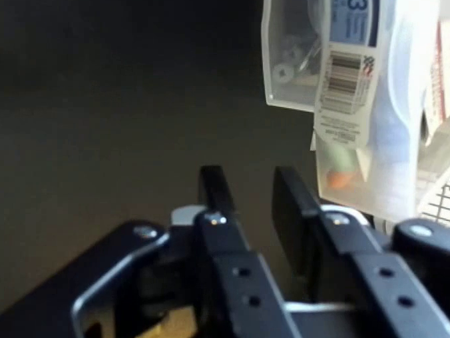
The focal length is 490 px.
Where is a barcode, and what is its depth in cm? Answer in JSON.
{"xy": [342, 84], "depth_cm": 19.9}
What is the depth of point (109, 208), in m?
0.29
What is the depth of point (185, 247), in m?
0.12
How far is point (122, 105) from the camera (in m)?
0.28
